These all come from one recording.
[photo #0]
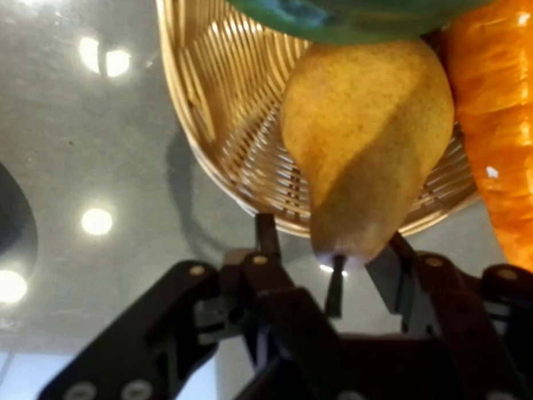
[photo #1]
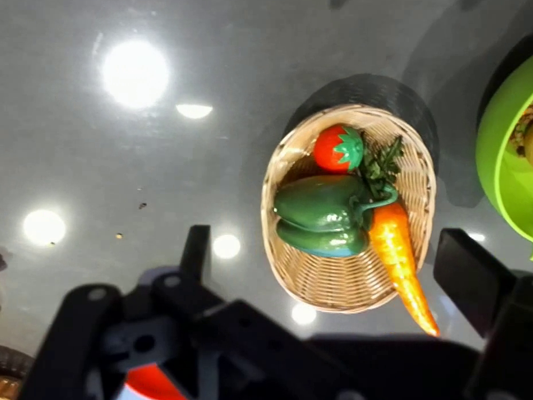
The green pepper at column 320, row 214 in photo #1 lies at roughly 36.4 centimeters from the camera.
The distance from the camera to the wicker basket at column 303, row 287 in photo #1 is 44.9 centimeters.
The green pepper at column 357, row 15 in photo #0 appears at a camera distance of 12.6 centimeters.
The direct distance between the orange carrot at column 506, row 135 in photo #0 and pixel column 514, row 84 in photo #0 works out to 1.6 centimeters.
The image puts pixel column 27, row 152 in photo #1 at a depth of 41.0 centimeters.
